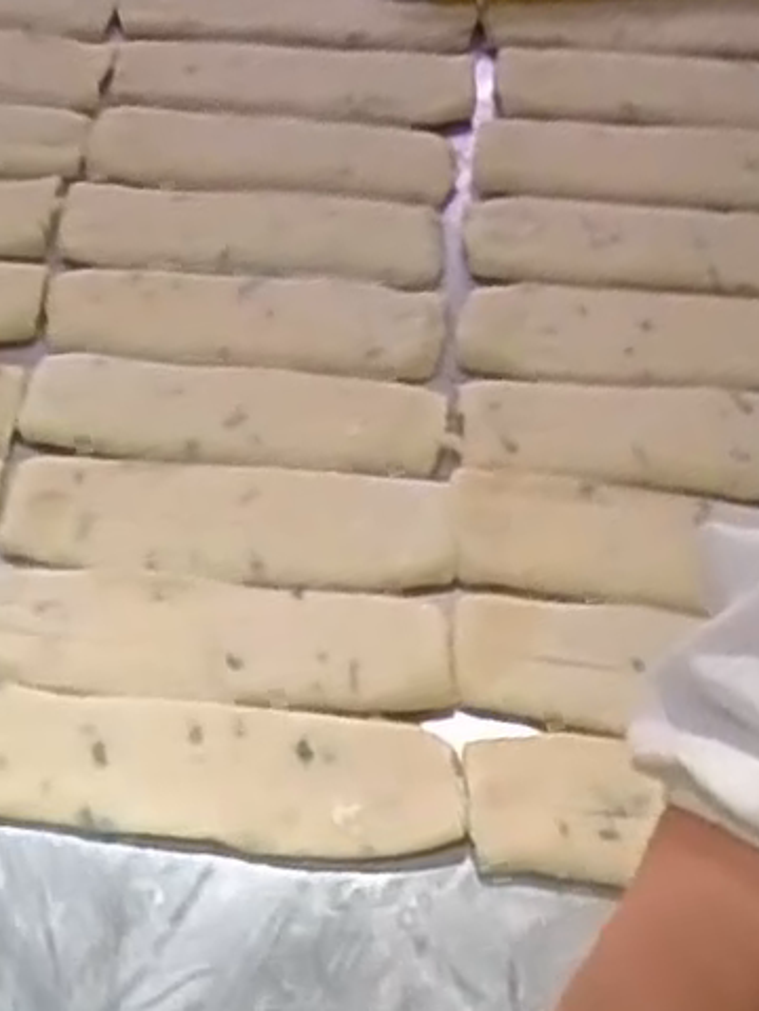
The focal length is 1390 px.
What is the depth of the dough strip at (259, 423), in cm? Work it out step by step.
Edge pixels: (23, 399), (444, 434)
Actual size ≈ 18.8 cm
Size in pixels = √((444 - 23)² + (434 - 399)²) = 422 px
Distance = focal length · actual size / size in pixels = 1390 · 18.8 / 422 = 61.9 cm
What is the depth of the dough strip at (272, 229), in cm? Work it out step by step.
Edge pixels: (59, 220), (442, 246)
Actual size ≈ 18.8 cm
Size in pixels = √((442 - 59)² + (246 - 220)²) = 384 px
Distance = focal length · actual size / size in pixels = 1390 · 18.8 / 384 = 68.1 cm
